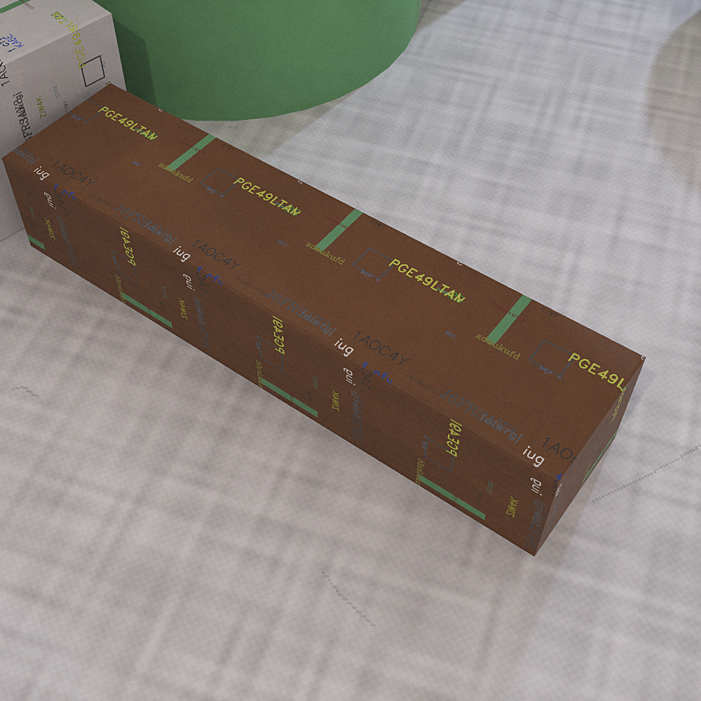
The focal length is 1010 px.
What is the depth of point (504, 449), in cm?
24.7
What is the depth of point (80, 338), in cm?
31.8
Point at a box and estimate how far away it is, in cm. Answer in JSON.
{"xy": [329, 310], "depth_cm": 27.3}
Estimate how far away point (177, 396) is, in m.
0.304
